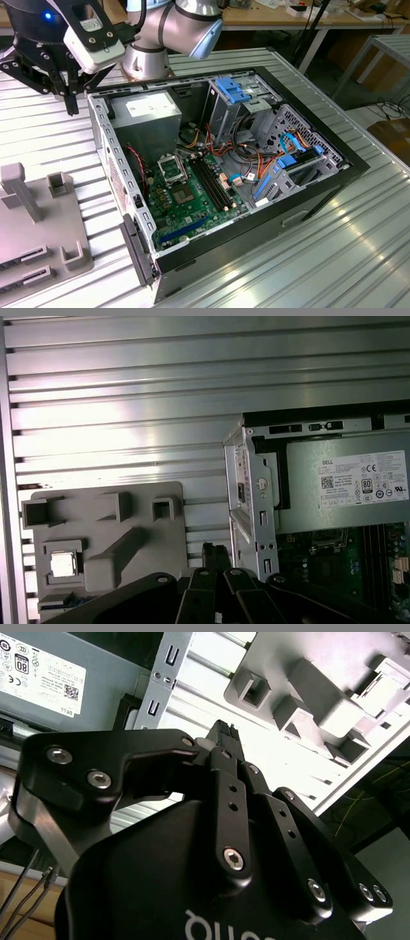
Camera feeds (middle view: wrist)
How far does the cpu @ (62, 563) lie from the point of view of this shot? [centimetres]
Approx. 35 cm
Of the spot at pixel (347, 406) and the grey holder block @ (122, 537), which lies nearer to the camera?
The spot at pixel (347, 406)
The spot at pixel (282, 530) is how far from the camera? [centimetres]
Approx. 21 cm
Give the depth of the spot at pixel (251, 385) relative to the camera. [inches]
Approx. 15 in
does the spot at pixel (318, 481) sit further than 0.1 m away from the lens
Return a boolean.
True
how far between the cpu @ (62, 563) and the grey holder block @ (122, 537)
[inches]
Approx. 5 in
